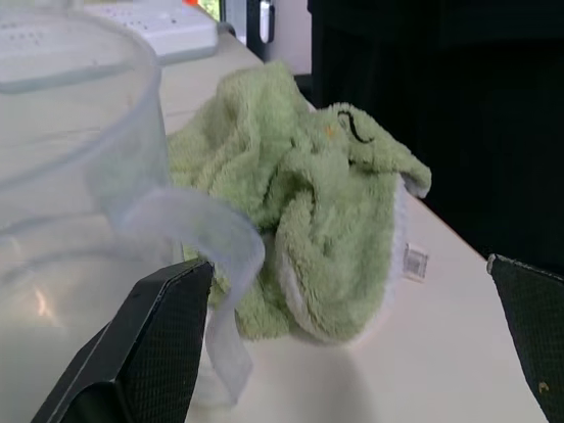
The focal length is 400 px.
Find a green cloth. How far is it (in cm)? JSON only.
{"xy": [306, 214], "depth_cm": 16.1}
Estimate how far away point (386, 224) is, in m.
0.189
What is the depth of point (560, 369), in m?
0.074
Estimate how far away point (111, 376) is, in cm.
5.7
